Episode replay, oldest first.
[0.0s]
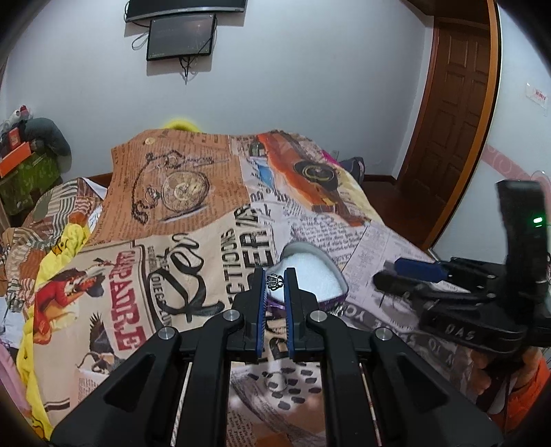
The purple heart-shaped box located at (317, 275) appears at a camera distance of 24.4 cm.
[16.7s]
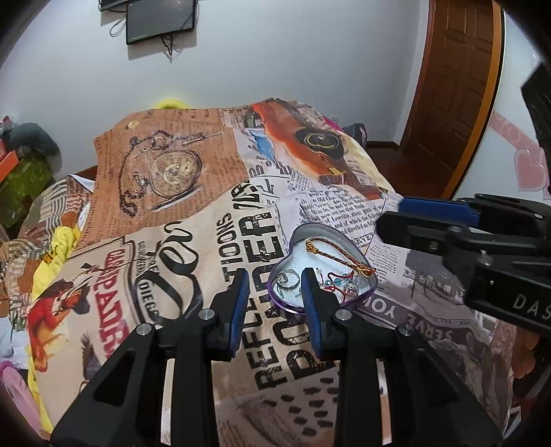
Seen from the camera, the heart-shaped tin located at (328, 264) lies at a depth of 19.6 cm.
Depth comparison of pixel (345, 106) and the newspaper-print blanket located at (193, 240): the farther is pixel (345, 106).
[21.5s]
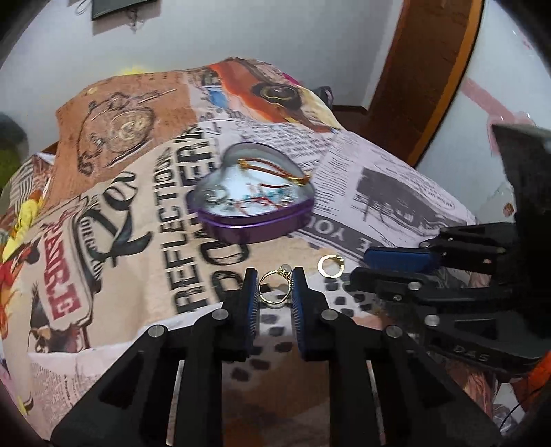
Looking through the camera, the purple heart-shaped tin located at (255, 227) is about 16.0 cm away.
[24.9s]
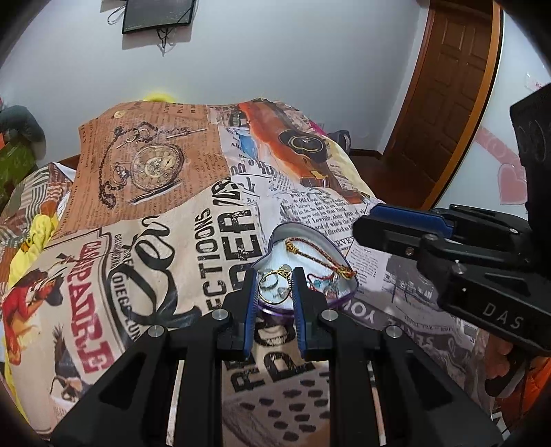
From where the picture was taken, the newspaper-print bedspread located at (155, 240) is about 22.8 cm away.
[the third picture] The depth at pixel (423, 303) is 8.8 cm.
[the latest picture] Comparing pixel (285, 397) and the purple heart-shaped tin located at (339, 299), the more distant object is the purple heart-shaped tin located at (339, 299).
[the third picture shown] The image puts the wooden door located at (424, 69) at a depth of 107.1 cm.
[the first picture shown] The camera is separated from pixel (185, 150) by 54.9 cm.
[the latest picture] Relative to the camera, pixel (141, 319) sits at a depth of 15.9 cm.
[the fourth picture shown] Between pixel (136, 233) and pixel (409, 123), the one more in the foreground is pixel (136, 233).
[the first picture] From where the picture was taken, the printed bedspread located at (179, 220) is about 44.4 cm away.
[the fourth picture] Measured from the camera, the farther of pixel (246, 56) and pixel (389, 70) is pixel (389, 70).
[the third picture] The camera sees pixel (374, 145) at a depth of 30.0 cm.
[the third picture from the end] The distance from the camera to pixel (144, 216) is 37.2 cm.
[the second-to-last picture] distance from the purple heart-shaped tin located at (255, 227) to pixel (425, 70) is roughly 199.1 cm
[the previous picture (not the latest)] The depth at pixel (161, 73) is 51.2 cm.
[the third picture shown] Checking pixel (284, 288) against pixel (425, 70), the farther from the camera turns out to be pixel (425, 70).
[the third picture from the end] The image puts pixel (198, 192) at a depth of 40.1 cm.
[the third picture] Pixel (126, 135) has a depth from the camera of 35.1 cm.
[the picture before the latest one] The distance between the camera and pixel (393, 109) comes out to 154.6 cm.
